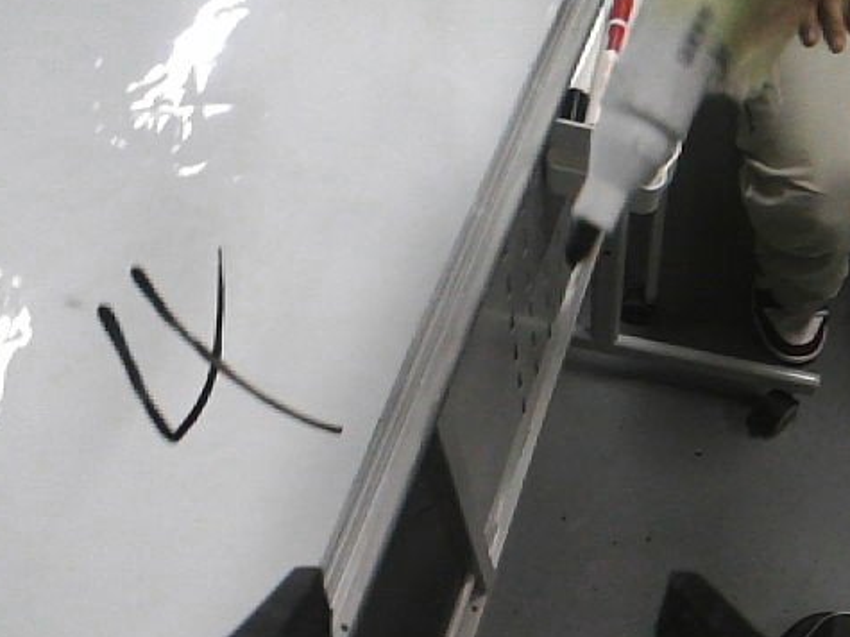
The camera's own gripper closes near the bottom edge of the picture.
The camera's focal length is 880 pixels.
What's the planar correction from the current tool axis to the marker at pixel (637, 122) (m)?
0.024m right, 0.061m up

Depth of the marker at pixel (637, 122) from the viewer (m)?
around 0.141m

